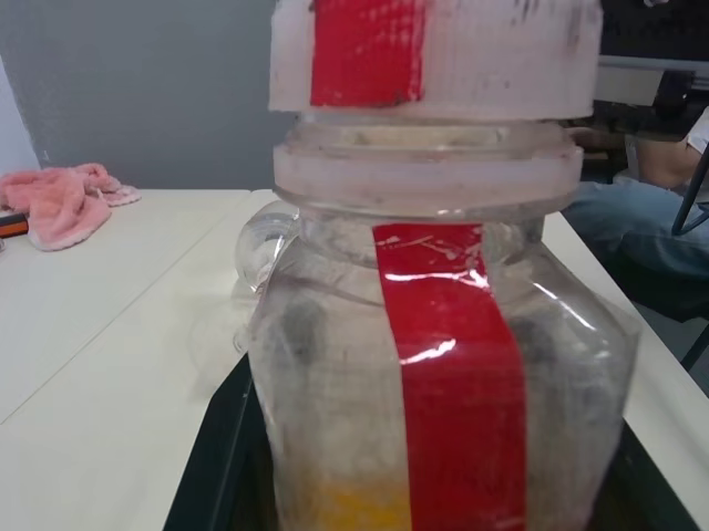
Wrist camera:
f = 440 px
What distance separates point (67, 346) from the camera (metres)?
about 0.319 metres
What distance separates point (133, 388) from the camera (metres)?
about 0.278 metres
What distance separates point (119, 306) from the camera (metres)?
about 0.366 metres
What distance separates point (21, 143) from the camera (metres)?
about 0.737 metres
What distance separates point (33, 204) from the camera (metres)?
about 0.527 metres
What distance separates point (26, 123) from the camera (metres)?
about 0.737 metres
